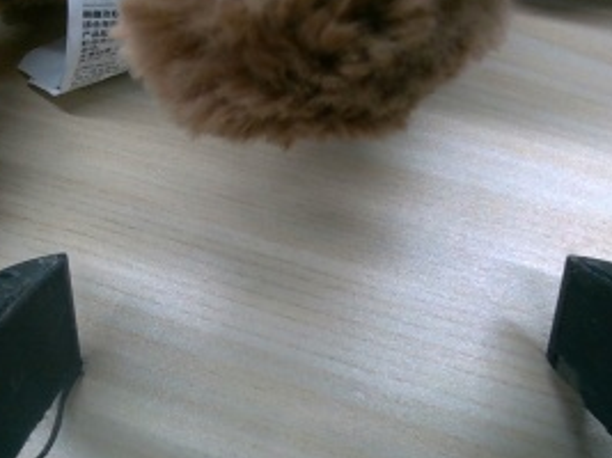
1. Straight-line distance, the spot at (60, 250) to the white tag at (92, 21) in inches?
1.9 inches
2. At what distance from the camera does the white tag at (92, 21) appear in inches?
4.0 inches
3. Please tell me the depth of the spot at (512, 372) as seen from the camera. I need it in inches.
3.9 inches
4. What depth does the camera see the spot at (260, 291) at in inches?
4.1 inches
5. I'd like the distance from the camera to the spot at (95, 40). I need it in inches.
4.2 inches
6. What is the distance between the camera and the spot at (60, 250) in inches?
4.1 inches
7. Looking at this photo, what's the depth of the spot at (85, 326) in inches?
3.8 inches
